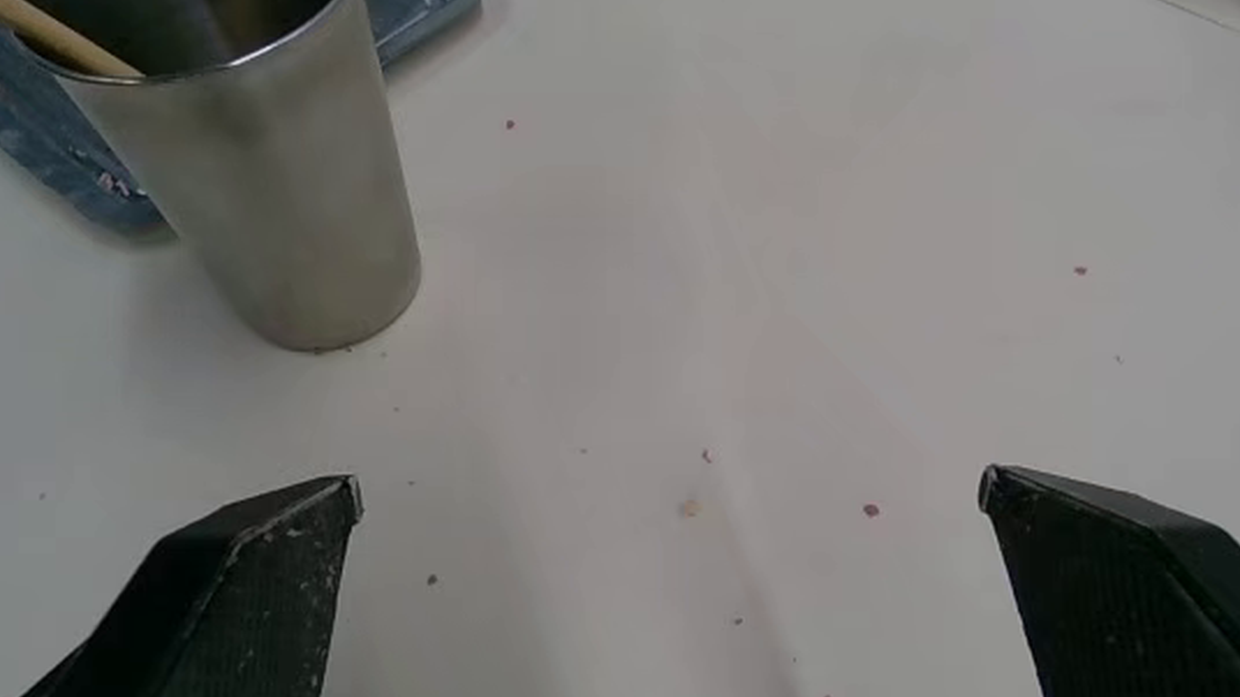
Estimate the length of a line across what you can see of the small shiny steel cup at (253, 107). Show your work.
True span ~ 6.1 cm
Opposite edges: (148, 190), (367, 19)
Span in the image = sqrt((367 - 148)**2 + (190 - 19)**2) = 278 px
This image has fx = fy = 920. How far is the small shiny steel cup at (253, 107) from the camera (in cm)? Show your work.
Distance = focal length * true span / span in the image = 920 * 6.1 / 278 = 20.2 cm
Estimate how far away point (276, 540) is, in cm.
8.2
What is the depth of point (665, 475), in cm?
21.8
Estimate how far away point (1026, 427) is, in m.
0.221
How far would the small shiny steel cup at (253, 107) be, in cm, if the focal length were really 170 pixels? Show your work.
Distance = focal length * true span / span in the image = 170 * 6.1 / 278 = 3.7 cm
